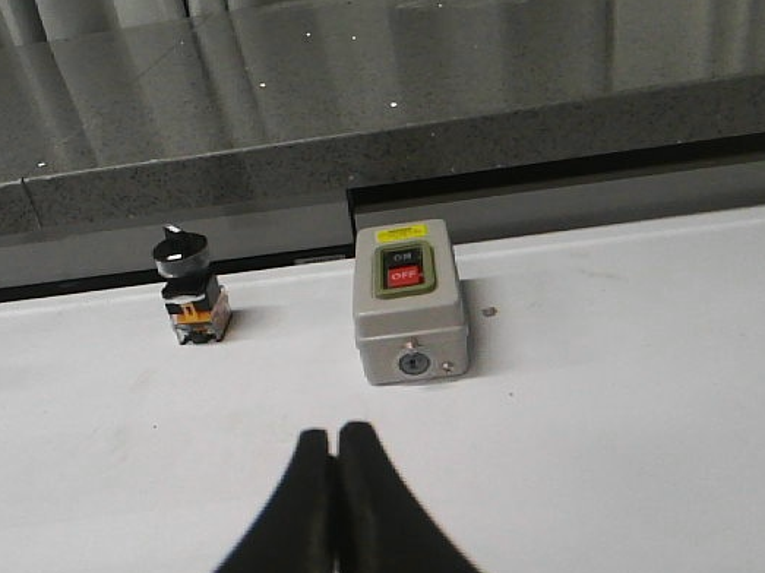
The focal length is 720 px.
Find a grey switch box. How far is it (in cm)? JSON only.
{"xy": [410, 316], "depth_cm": 36.8}
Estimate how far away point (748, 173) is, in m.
0.482
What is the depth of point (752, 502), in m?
0.292
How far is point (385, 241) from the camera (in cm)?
42.9
